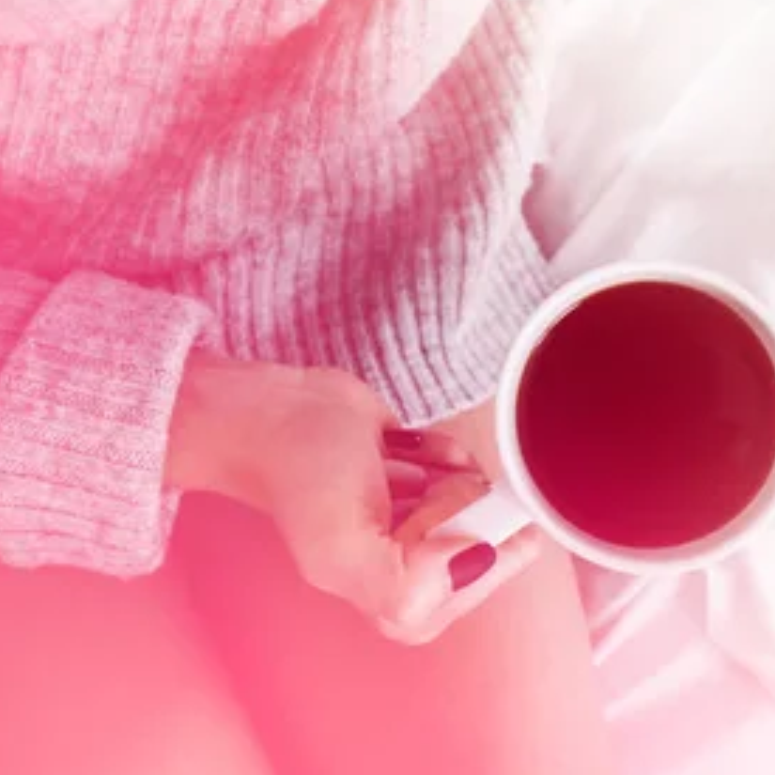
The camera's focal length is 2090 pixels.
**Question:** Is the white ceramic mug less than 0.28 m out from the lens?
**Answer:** No

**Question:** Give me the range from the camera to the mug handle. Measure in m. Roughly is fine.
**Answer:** 0.60

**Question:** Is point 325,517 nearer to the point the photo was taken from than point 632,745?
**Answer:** Yes

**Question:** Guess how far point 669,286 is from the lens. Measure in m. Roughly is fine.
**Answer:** 0.63

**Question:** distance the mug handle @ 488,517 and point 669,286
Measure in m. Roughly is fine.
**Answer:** 0.09

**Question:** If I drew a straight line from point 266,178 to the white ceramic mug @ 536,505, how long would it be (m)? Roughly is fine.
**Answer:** 0.18

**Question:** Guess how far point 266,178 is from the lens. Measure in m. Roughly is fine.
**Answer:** 0.70

